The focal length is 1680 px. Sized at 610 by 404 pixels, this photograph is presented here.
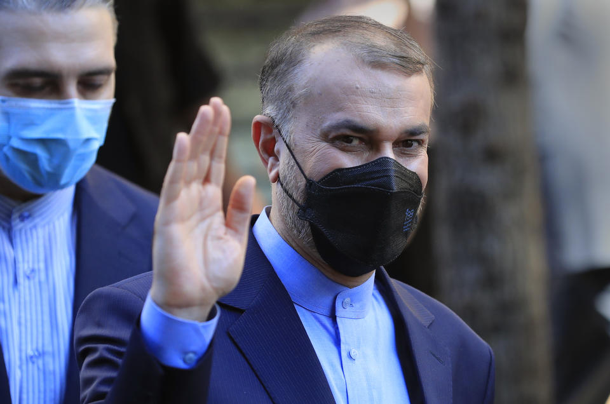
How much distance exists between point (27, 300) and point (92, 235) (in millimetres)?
558

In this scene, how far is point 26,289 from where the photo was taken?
608cm

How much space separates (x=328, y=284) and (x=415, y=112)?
588 millimetres

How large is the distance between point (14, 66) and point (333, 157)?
5.18 feet

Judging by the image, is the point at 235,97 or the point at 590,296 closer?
the point at 590,296

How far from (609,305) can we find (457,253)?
97.2 inches

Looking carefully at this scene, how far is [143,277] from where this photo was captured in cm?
498

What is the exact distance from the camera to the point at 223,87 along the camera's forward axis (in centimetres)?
1598

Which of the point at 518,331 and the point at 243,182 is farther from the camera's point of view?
the point at 518,331

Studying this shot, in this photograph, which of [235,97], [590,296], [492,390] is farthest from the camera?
[235,97]

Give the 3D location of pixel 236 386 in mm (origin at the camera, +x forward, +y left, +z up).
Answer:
(4492, 183, -494)

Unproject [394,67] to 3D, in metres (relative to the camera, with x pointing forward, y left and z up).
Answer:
(5.04, -0.27, 0.40)

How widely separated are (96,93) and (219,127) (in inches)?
98.3

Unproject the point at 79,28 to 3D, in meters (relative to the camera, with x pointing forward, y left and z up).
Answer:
(6.27, 0.84, 0.65)

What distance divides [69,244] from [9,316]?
620 mm

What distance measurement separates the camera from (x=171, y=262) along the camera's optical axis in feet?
12.8

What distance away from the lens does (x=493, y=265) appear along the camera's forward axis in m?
9.40

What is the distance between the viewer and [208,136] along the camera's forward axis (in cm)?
402

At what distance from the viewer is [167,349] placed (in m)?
3.91

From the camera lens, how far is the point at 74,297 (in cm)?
616

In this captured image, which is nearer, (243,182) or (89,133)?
(243,182)

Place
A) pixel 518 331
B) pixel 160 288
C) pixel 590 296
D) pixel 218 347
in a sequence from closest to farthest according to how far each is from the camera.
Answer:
pixel 160 288, pixel 218 347, pixel 518 331, pixel 590 296

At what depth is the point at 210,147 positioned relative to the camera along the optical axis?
13.3 feet
